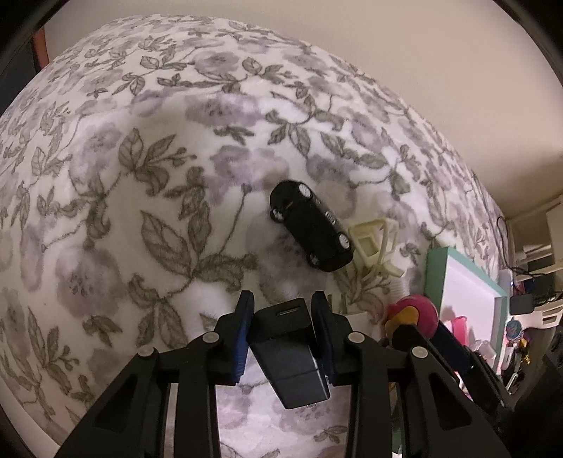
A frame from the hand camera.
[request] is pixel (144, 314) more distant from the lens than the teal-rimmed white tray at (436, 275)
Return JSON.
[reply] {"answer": false}
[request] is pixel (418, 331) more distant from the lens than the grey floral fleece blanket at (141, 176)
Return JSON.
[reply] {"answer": false}
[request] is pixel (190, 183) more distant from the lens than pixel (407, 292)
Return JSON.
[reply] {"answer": false}
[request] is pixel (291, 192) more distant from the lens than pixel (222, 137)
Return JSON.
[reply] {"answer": false}
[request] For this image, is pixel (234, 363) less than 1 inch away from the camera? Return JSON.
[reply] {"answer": false}
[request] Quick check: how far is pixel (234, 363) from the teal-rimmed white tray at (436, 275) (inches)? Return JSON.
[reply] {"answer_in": 8.3}
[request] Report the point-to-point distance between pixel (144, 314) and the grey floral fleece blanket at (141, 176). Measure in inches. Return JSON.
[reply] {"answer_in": 4.1}
